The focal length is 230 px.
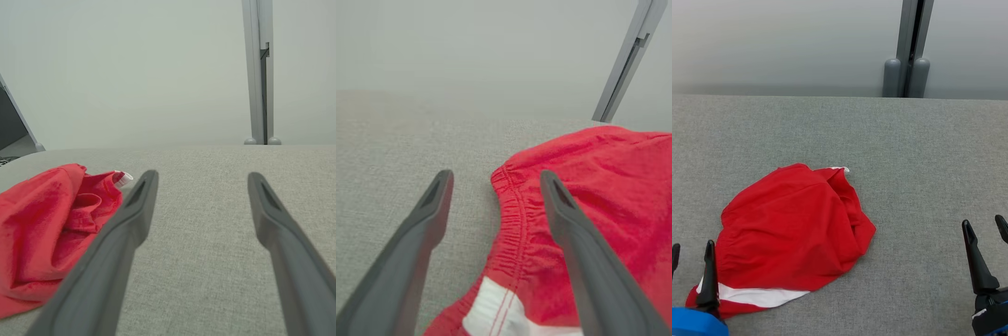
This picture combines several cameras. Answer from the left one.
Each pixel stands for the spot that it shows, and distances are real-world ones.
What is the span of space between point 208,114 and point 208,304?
576mm

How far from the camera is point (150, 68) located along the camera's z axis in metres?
0.679

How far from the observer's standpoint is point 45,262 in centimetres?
19.8

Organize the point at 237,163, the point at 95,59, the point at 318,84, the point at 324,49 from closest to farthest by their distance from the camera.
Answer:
the point at 237,163, the point at 324,49, the point at 318,84, the point at 95,59

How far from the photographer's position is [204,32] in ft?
1.842

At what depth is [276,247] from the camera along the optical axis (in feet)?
0.228

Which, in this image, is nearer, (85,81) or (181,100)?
(181,100)

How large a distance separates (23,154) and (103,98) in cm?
125.2

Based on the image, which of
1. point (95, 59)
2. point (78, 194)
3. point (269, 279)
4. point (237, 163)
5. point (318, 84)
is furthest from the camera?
point (95, 59)

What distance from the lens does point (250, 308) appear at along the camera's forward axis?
15.8 cm

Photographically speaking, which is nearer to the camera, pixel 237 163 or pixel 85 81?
pixel 237 163

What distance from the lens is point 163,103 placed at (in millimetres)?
722

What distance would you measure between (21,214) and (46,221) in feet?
0.066

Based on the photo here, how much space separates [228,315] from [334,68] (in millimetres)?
573

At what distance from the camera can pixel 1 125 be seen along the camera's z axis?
1986 mm

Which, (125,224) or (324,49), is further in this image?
(324,49)

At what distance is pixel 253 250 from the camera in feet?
0.639

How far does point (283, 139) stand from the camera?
0.614 m

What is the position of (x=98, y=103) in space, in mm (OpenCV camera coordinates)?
(-237, -227, 837)

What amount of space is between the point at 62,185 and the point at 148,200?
17.9cm

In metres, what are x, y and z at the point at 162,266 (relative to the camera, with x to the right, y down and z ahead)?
(-0.005, 0.089, 0.210)

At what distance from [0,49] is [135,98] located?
1.862ft

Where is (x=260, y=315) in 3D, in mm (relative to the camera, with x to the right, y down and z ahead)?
(65, 105, 152)
